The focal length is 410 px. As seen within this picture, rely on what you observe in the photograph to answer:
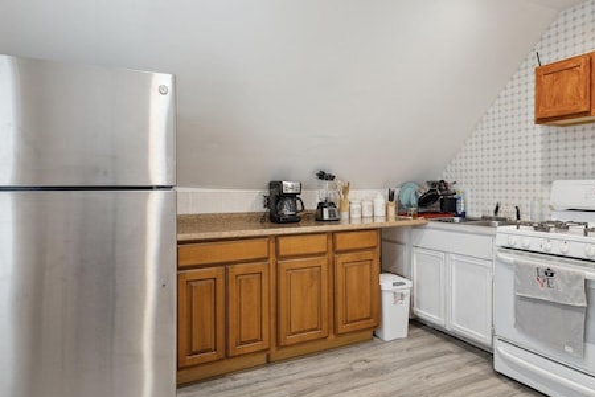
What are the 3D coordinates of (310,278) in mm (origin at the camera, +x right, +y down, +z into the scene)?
(98, 566, 2948)

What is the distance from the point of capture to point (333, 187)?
3.72 metres

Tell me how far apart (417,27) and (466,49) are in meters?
0.54

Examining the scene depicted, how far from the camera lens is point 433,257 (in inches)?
131

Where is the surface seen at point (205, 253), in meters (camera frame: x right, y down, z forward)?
(-0.56, 0.34, 2.62)

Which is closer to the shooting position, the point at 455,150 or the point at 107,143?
the point at 107,143

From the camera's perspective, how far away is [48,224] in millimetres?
1652

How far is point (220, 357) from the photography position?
2.69m

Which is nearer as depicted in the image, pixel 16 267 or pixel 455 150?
pixel 16 267

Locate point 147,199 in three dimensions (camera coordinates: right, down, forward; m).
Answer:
(-0.63, 0.00, 1.79)

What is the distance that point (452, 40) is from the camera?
296 centimetres

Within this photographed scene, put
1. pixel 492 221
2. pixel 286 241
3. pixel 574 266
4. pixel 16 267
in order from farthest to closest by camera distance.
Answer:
pixel 492 221
pixel 286 241
pixel 574 266
pixel 16 267

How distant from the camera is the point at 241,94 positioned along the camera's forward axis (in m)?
2.82

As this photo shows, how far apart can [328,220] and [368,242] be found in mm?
375

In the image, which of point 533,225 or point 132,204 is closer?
point 132,204

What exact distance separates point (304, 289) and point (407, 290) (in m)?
0.90

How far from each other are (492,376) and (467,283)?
25.5 inches

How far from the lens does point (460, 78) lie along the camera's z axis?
3282 mm

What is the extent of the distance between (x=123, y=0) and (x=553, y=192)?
9.89ft

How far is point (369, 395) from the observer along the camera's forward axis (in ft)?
7.89

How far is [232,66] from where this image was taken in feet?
8.69

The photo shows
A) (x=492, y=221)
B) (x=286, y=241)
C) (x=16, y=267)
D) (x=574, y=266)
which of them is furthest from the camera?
(x=492, y=221)

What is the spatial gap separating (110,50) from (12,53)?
472 mm
